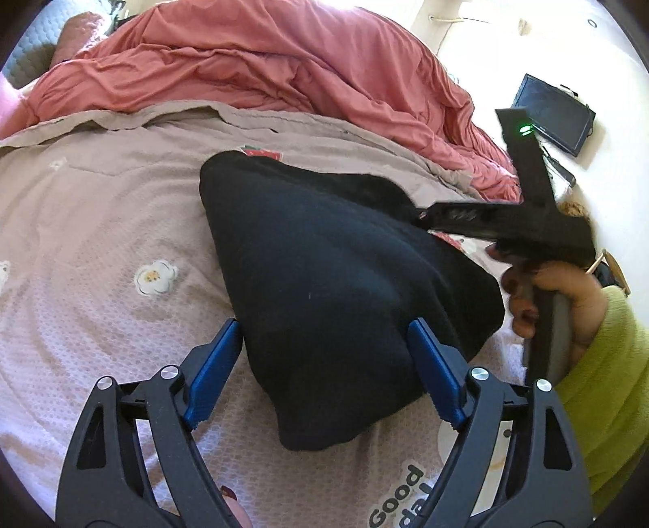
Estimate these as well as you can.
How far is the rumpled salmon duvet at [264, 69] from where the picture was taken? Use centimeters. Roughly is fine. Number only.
39

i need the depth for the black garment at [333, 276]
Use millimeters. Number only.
110

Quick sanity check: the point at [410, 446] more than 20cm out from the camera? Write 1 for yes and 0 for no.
0

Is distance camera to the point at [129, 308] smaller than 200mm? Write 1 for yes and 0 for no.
1

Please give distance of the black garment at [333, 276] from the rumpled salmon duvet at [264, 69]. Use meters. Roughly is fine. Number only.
0.50

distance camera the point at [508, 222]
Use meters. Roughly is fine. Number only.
0.12

